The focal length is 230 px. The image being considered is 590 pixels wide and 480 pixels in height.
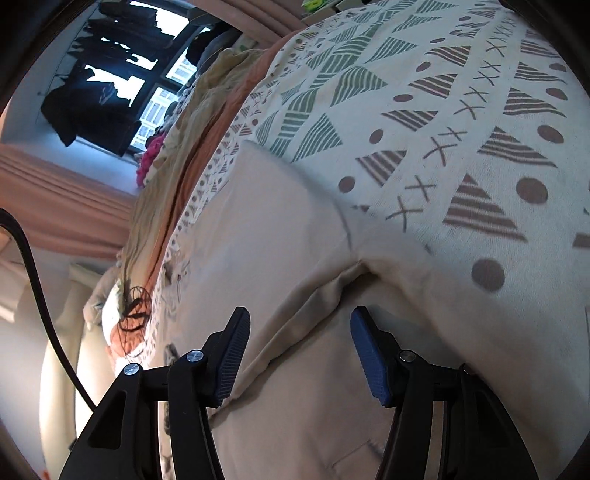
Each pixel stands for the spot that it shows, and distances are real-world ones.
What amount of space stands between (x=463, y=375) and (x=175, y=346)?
0.424 m

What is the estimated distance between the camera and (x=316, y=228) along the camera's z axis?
15.5 centimetres

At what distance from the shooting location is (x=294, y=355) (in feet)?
0.450

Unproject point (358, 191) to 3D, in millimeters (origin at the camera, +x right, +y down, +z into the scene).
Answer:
(41, -43, 148)

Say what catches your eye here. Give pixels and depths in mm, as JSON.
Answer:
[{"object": "bedspread", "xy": [460, 129], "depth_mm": 92}, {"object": "jacket", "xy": [305, 295], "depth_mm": 128}]

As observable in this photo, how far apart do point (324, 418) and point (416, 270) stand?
9.5 cm

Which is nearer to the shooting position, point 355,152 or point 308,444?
point 308,444

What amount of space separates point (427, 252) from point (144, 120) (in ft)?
8.064

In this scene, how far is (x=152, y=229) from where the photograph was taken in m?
0.915

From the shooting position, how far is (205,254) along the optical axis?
0.339 meters

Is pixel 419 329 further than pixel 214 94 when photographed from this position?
No

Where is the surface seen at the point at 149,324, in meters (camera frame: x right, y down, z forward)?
(-0.553, 0.258, 0.680)

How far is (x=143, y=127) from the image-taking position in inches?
60.89

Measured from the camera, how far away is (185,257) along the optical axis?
42.0cm

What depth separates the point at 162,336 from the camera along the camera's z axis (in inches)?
17.62

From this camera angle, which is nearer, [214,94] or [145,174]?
[214,94]

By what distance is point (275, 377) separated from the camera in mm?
144

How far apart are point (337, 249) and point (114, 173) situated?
190.1 cm
